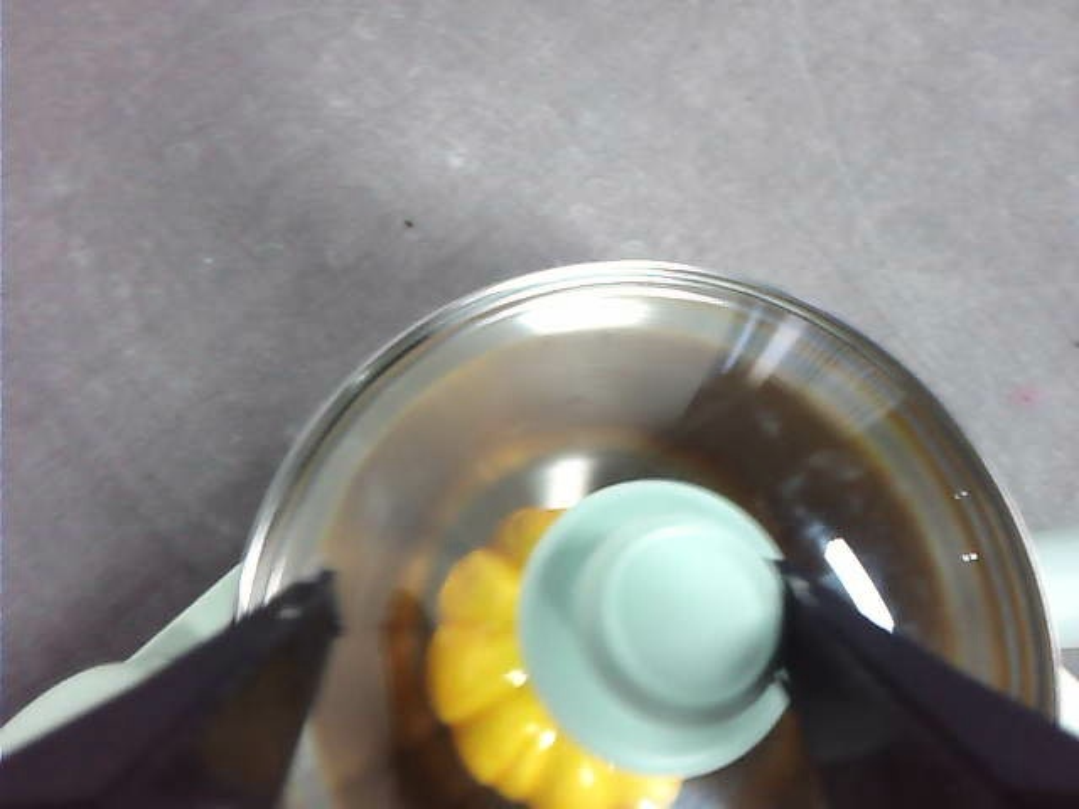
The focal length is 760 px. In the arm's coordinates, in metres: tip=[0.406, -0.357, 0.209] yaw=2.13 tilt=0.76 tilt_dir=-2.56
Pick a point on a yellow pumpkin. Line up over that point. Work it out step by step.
Yellow pumpkin: at (481, 676)
Spot straight below the gripper: (558, 593)
Offset right in the picture: about -0.019 m
Offset up in the picture: about -0.009 m
Picture right, in the arm's axes = (cos(yaw), sin(yaw)) = (cos(2.13), sin(2.13)) = (-0.531, 0.848)
Picture up, in the arm's axes = (-sin(yaw), cos(yaw)) = (-0.848, -0.531)
Move = offset right * picture right + offset up * picture up = -0.019 * (-0.531, 0.848) + (-0.009) * (-0.848, -0.531) = (0.018, -0.011) m
Goal = tip + move = (0.406, -0.357) + (0.018, -0.011) = (0.424, -0.368) m
Length of the move = sqrt(0.018^2 + (-0.011)^2) = 0.021 m
Lined up already (within 0.02 m)? 0.021 >= 0.02, so no
